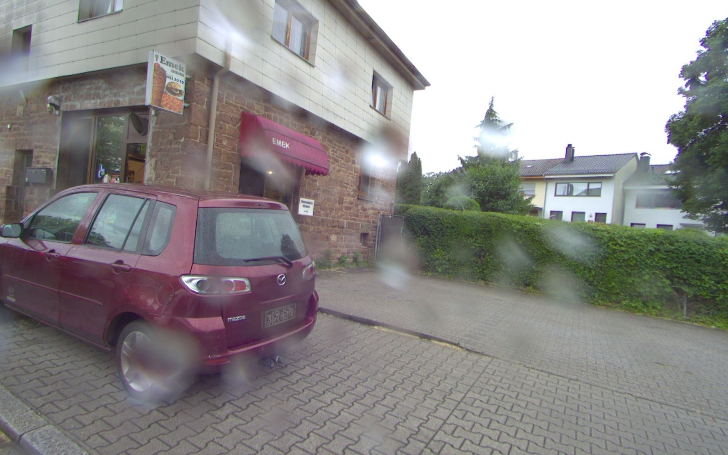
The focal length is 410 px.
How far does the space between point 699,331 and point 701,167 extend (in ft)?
66.9

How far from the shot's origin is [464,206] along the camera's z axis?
16.4 m

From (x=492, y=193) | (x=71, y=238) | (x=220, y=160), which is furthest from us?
(x=492, y=193)

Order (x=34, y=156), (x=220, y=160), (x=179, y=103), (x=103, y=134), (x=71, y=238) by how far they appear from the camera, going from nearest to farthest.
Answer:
(x=71, y=238)
(x=179, y=103)
(x=220, y=160)
(x=103, y=134)
(x=34, y=156)

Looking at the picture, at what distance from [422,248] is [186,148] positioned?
313 inches

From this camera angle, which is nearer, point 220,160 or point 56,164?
point 220,160

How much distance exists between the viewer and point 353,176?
1269 cm

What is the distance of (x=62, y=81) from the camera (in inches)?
372

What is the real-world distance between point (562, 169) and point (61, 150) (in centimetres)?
4075

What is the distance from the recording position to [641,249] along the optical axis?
34.9 feet

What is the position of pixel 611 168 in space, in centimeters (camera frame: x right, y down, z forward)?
(2213, -507, 3723)

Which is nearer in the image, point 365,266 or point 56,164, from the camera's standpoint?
point 56,164

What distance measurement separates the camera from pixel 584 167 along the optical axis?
3984 cm

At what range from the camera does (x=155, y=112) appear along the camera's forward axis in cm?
785

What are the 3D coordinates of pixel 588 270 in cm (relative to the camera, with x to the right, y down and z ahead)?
(601, 111, 1109)

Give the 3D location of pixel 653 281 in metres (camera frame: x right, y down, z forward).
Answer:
(7.27, 1.32, 10.44)

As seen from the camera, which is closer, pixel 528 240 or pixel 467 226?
pixel 528 240

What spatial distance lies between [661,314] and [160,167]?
11853 millimetres

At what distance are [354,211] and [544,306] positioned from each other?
6.08 metres

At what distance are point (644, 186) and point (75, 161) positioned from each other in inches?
1672

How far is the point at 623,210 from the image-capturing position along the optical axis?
39.2 m

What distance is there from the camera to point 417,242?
13242 mm

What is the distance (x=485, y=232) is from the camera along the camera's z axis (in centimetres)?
1235
